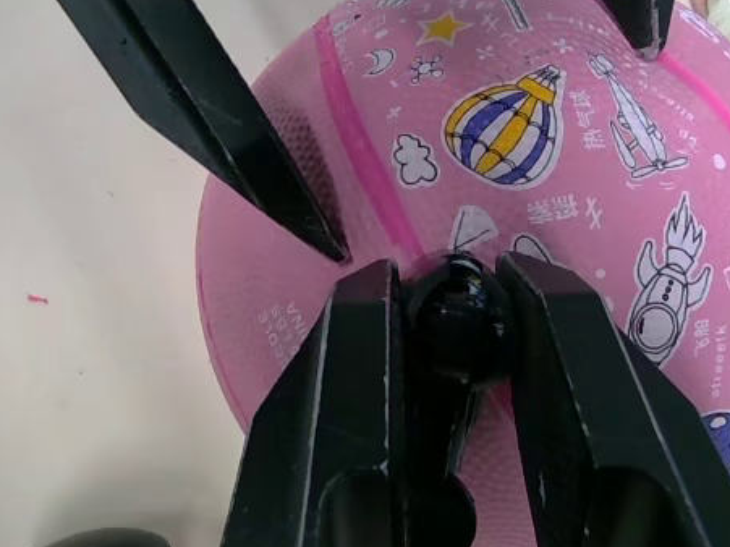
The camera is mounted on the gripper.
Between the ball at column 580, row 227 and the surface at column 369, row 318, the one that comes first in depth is the surface at column 369, row 318.
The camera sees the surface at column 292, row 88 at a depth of 13 cm.
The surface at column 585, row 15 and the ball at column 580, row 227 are 5 cm apart.
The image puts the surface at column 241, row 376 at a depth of 13 cm.
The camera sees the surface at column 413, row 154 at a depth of 11 cm.
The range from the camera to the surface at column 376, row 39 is 12 cm.
